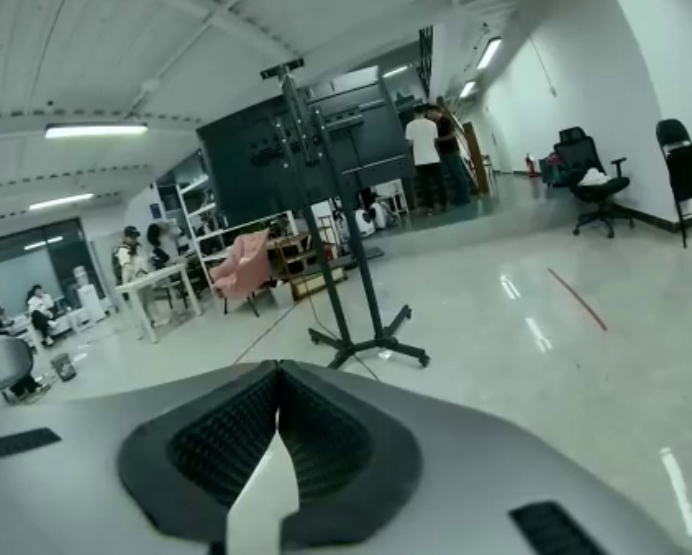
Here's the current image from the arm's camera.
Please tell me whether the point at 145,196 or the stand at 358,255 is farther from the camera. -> the point at 145,196
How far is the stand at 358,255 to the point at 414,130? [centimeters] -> 312.1 centimeters
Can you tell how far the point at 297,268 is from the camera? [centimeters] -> 320.0 centimeters
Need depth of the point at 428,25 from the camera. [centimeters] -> 209.3 centimeters
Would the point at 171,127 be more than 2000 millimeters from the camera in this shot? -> yes
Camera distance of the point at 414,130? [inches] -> 135.8 inches
